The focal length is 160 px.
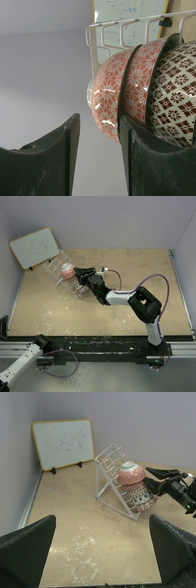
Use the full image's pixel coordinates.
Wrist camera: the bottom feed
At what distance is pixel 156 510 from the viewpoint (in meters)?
0.739

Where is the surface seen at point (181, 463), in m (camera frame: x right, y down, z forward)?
(0.569, -0.181, 1.041)

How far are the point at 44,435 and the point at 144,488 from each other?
49.2 cm

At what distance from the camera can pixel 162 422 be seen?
0.845 meters

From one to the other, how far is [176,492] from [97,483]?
0.310 m

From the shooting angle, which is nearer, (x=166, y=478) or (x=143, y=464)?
(x=166, y=478)

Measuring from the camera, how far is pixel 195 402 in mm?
769

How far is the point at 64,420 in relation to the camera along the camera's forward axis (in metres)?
0.762

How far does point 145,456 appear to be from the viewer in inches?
39.22

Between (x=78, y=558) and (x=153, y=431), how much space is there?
766mm

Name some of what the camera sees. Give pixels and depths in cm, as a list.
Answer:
- wood-framed whiteboard (63, 443): 78.1 cm
- red flower-patterned top bowl (131, 475): 58.8 cm

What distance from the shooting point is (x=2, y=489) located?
18.80 inches

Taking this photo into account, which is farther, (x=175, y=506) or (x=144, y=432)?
(x=144, y=432)

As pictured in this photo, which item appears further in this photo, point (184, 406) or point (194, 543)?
point (184, 406)

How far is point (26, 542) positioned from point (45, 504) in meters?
0.587

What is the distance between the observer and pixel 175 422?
843 mm

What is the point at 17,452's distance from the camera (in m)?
0.561

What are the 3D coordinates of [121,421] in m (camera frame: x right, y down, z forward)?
(0.124, -0.363, 0.841)
